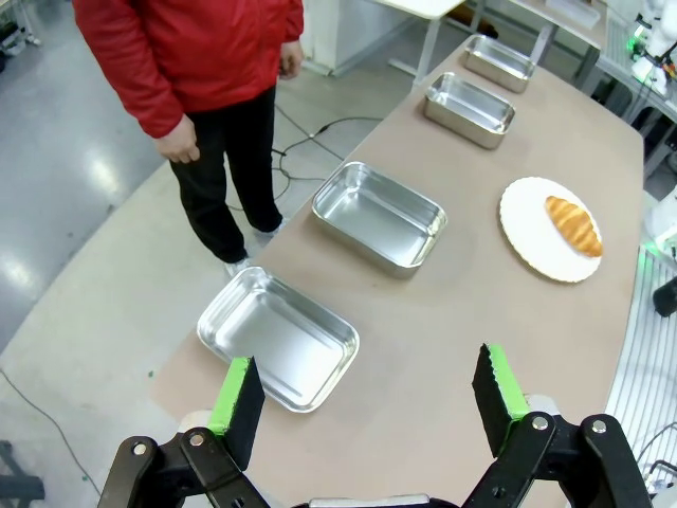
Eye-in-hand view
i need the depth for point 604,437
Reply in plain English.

Looking through the camera, point 604,437 is about 0.08 m away.

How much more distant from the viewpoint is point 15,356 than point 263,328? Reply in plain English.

Depth-wise, point 15,356 exceeds point 263,328 by 0.74 m.

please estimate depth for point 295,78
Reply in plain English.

Point 295,78 is at a depth of 2.13 m.

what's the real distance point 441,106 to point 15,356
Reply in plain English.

The vector from point 441,106 to point 15,356 has a length of 1.91 m.

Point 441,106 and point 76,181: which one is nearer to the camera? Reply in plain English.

Between point 441,106 and point 76,181, the one more in the foreground is point 441,106.

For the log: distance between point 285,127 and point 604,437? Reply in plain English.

The estimated distance from point 604,437 to point 285,127 is 2.02 m.

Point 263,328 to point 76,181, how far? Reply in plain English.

The direct distance between point 263,328 and point 76,181 works out to 1.82 m.

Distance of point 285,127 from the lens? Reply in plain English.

The camera sees point 285,127 at a depth of 1.92 m.

